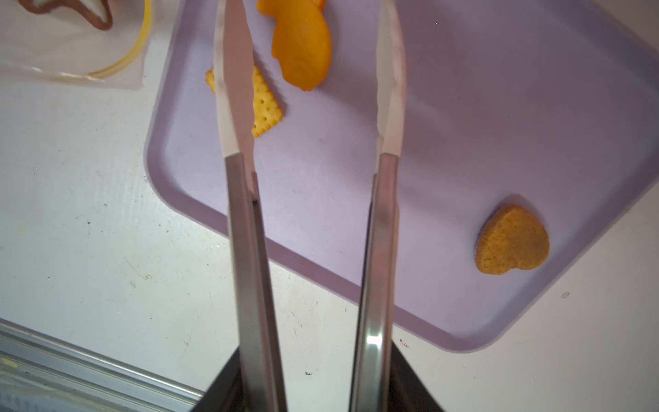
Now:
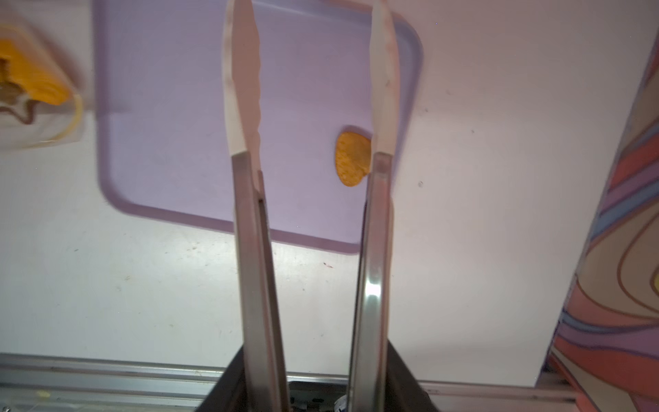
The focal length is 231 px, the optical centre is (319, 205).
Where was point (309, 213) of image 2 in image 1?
[411, 283]
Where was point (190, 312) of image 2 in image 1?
[214, 339]
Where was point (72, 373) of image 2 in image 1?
[51, 353]
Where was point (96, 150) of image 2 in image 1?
[152, 102]
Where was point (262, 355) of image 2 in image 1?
on the gripper
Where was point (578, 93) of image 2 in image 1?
out of view
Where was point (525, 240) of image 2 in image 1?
out of view
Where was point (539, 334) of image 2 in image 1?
out of view
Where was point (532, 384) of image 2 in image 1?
out of view
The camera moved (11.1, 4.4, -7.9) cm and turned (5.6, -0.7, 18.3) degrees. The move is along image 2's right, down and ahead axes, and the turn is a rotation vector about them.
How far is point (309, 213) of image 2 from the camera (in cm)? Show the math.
Match in image 1: (411, 283)
Lens distortion: small
With the camera's turn undone = (411, 283) rotated by (-5.6, 0.7, -18.3) degrees = (442, 274)
Disparity in x = 442 - 309 = 133 px
Pixels from centre = 442 - 319 = 123 px
Depth = (focal length * move right - pixels from centre * move ahead) / disparity = (231 * 11.1 - 123 * (-7.9)) / 133 = (2564.1 - (-971.7)) / 133 = 3535.8 / 133 = 26.6 cm
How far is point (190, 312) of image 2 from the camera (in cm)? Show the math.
Match in image 1: (214, 339)
Lens distortion: small, but non-square pixels can throw off triangulation
Estimated depth ≈ 29.6 cm
